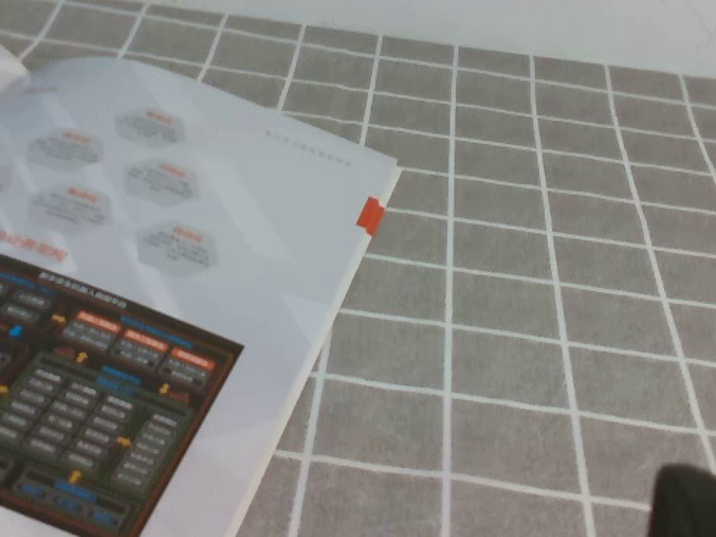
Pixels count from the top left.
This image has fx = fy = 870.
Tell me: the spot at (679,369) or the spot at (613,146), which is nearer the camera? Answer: the spot at (679,369)
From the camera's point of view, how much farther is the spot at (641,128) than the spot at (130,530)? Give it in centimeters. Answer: 25.4 centimeters
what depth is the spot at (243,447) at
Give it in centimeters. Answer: 28.9 centimeters
